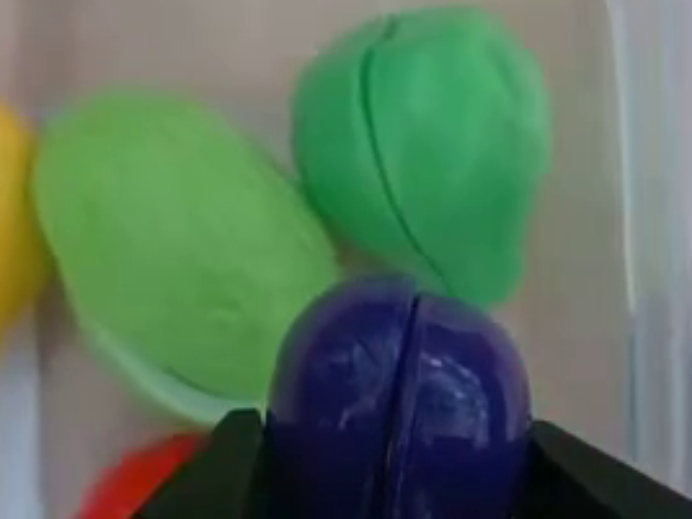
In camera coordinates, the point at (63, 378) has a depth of 18.7 cm.
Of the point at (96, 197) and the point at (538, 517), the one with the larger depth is the point at (96, 197).
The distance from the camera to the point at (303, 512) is 8.9 cm.
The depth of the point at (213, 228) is 15.1 cm.
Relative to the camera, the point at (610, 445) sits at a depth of 18.9 cm.
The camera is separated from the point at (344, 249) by 16.6 cm.
